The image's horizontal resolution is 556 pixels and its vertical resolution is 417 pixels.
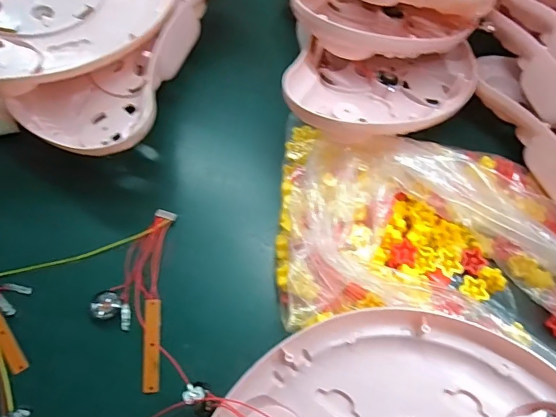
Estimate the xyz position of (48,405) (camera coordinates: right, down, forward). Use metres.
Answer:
(-0.196, 0.168, 0.399)

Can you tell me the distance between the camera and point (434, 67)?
54.2 cm

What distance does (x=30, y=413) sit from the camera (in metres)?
0.40

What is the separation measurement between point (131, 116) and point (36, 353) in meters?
0.24

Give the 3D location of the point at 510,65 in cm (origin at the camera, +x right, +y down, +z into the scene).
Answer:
(27.6, -17.0, 53.4)

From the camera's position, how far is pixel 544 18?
50.3 centimetres

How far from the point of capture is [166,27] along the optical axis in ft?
1.62

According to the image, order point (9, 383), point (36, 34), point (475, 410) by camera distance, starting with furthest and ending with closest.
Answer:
point (36, 34)
point (9, 383)
point (475, 410)

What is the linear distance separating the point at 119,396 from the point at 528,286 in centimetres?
39.3

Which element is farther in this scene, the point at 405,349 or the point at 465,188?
the point at 465,188

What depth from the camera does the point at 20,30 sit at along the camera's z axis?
0.50 m

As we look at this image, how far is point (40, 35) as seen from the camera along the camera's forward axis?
50.6 cm

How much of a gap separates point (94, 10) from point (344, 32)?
0.944 ft

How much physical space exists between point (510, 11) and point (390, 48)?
0.21 meters

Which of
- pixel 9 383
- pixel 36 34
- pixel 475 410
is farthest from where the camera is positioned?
pixel 36 34

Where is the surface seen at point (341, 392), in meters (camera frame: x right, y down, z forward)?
(0.052, 0.150, 0.368)

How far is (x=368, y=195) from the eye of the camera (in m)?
0.43

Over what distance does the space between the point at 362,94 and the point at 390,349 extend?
0.866 feet

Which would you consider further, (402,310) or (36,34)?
(36,34)

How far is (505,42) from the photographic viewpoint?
1.727 ft

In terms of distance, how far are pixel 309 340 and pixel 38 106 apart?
381 mm

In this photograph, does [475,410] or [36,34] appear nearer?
[475,410]

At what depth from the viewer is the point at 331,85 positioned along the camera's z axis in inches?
18.92
